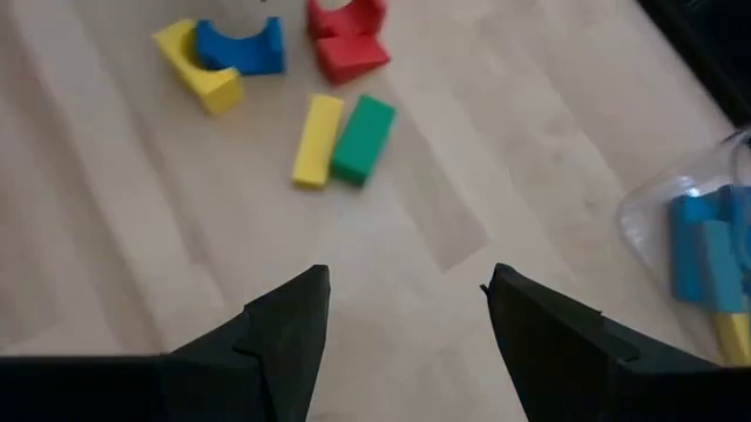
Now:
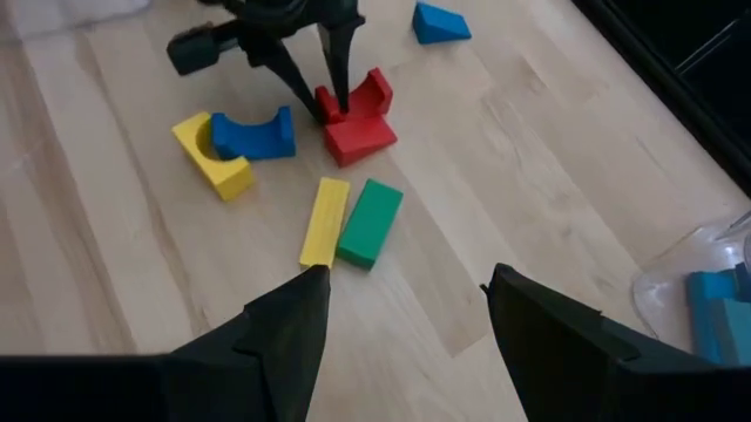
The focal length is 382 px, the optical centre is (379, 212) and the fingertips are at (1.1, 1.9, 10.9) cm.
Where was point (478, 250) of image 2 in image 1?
[472, 176]
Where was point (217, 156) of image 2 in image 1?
[203, 65]
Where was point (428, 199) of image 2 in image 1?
[422, 124]
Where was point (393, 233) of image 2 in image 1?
[386, 149]
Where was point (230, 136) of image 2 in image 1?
[216, 47]
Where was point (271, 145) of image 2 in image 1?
[260, 60]
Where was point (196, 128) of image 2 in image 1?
[179, 36]
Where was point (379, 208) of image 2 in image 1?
[372, 124]
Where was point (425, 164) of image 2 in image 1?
[419, 85]
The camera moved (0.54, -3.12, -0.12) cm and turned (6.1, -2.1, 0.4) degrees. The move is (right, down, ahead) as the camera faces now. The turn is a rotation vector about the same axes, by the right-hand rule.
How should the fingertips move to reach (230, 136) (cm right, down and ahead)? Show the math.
Match in image 1: (216, 47)
Lens distortion: small
Without the rotation = (216, 47) rotated by (-6.1, 2.1, -0.4) degrees = (237, 96)
Shift in y = 96 - 136 = -40 px
Pixels from centre = 96 - 212 = -116 px
Depth = (focal length · move down - pixels from centre · move ahead) / shift = (382 · (-3.12) - (-116) · (-0.12)) / (-40) = (-1191.84 - 13.92) / (-40) = -1205.76 / (-40) = 30.1 cm
Right of the camera = (x - centre x) · depth / focal length = (230 - 379) · 30.1 / 382 = -11.7 cm
Down from the camera = (y - centre y) · depth / focal length = (136 - 212) · 30.1 / 382 = -6.0 cm
From the fingertips = (right, down, depth) - fingertips = (-11.7, -6.0, 30.1) - (1.1, 1.9, 10.9) = (-12.8, -7.9, 19.2) cm
Between the fingers? no
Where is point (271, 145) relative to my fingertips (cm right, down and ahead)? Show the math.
Match in image 1: (260, 60)
Lens distortion: small
Without the rotation = (260, 60) rotated by (-6.1, 2.1, -0.4) degrees = (278, 107)
Shift in y = 107 - 145 = -38 px
Pixels from centre = 107 - 212 = -105 px
Depth = (focal length · move down - pixels from centre · move ahead) / shift = (382 · (-3.12) - (-105) · (-0.12)) / (-38) = (-1191.84 - 12.6) / (-38) = -1204.44 / (-38) = 31.7 cm
Right of the camera = (x - centre x) · depth / focal length = (271 - 379) · 31.7 / 382 = -9.0 cm
Down from the camera = (y - centre y) · depth / focal length = (145 - 212) · 31.7 / 382 = -5.6 cm
From the fingertips = (right, down, depth) - fingertips = (-9.0, -5.6, 31.7) - (1.1, 1.9, 10.9) = (-10.1, -7.5, 20.8) cm
Between the fingers? no
